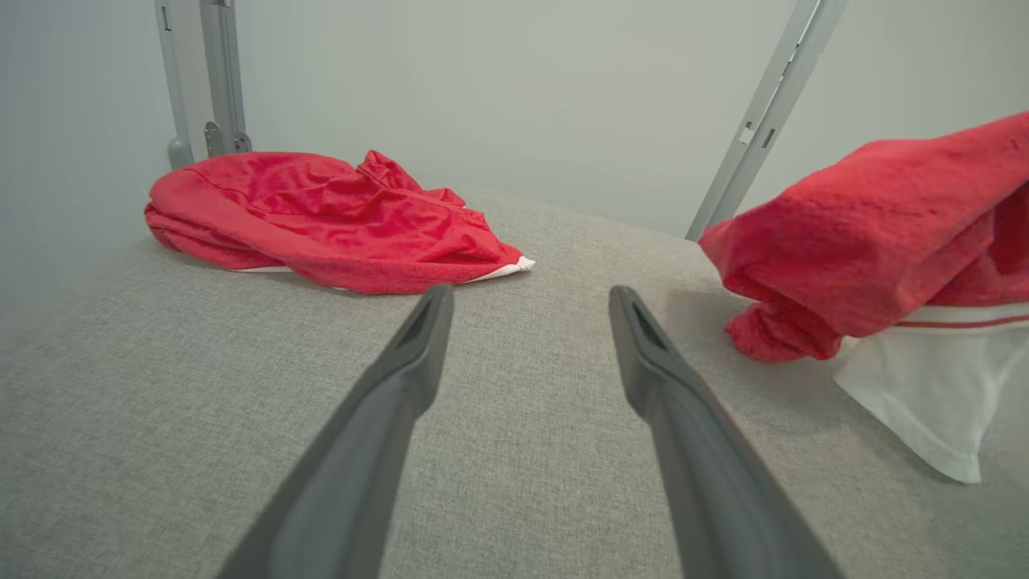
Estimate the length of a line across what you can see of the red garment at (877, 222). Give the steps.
Actual span ≈ 9.4 cm
Opposite edges: (856, 150), (904, 316)
Span in the image = sqrt((904 - 856)^2 + (316 - 150)^2) = 173 px
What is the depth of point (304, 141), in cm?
82.5
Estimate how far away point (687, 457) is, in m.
0.063
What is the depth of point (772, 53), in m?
0.639
